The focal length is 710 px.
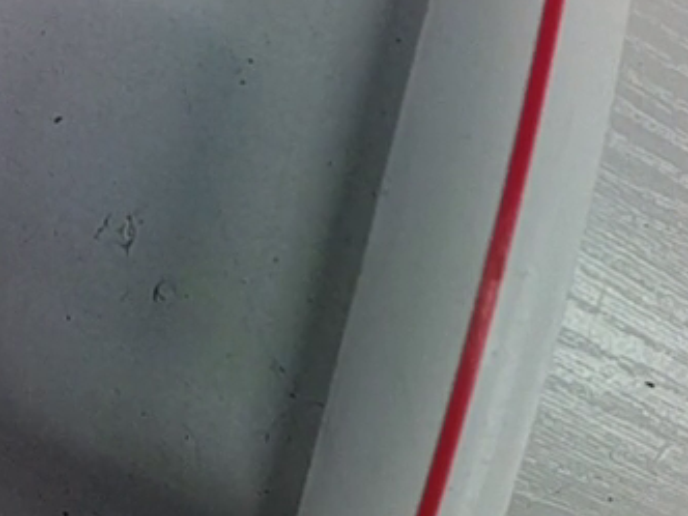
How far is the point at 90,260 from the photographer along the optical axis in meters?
0.10

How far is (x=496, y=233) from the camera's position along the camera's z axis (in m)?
0.09

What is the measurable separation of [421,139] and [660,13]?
44 mm

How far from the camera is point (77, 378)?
0.10m

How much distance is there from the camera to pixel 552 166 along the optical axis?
8.8 centimetres

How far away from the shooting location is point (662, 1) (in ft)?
0.31

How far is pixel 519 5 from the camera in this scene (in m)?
0.09

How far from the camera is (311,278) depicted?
0.10 meters

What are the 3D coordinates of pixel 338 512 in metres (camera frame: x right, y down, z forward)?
(-0.001, 0.033, 0.088)

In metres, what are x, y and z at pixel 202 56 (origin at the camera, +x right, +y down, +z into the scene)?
(-0.020, -0.028, 0.094)

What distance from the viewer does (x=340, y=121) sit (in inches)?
3.73

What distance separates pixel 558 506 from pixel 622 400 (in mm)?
18

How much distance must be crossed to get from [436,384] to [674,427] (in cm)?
4.1

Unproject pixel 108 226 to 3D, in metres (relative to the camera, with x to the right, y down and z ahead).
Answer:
(-0.033, -0.004, 0.095)

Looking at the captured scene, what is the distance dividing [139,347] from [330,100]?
0.04 meters

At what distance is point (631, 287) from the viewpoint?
3.77 inches

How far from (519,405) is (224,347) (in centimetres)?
4.0

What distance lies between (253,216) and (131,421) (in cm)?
3.4
